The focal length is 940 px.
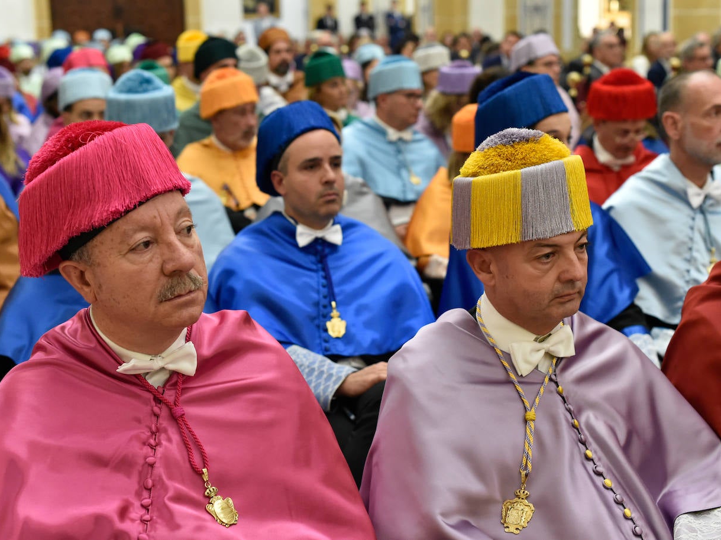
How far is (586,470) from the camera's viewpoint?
2.60 metres

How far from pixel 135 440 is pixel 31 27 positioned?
2370 centimetres

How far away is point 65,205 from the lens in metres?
2.37

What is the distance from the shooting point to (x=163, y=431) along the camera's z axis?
8.14 feet

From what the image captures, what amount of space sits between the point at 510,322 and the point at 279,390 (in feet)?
2.27

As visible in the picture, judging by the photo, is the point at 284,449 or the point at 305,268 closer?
the point at 284,449

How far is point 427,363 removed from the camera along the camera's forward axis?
2.64 meters

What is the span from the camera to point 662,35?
42.5 ft

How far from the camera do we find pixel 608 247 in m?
4.40

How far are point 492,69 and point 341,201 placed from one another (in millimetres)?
3036

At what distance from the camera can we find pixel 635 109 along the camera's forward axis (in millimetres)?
5899

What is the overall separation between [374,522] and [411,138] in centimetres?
504

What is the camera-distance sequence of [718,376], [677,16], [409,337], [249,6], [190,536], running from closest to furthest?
1. [190,536]
2. [718,376]
3. [409,337]
4. [677,16]
5. [249,6]

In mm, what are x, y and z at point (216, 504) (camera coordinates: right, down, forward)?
(-370, 603, 2406)

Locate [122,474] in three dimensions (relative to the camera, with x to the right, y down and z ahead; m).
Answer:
(-0.61, 0.52, 2.39)

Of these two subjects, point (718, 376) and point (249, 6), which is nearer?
point (718, 376)

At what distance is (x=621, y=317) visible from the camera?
4.17 meters

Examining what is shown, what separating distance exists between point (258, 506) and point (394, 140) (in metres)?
5.03

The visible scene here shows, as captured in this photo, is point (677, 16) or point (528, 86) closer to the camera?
point (528, 86)

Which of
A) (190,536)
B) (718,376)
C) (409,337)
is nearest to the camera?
(190,536)

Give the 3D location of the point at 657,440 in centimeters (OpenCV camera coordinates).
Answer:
(88, 50, 276)

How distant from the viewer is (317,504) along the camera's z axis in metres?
2.53

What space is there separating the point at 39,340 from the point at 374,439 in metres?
0.97
